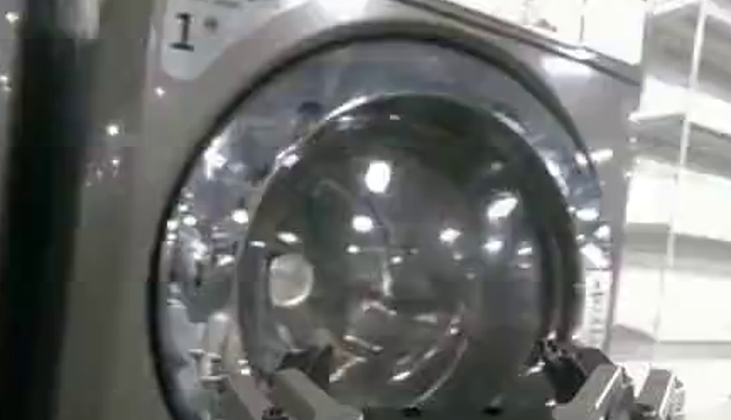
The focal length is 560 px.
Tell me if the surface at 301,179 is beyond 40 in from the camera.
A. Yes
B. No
B. No
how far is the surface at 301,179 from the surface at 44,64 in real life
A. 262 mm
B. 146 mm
A. 262 mm
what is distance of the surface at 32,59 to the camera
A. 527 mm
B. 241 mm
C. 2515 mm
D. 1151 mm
A. 527 mm
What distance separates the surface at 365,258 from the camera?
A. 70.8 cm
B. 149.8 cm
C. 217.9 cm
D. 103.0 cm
A. 70.8 cm
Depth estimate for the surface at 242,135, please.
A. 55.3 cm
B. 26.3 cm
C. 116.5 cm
A. 55.3 cm
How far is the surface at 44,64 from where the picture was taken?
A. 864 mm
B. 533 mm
B. 533 mm
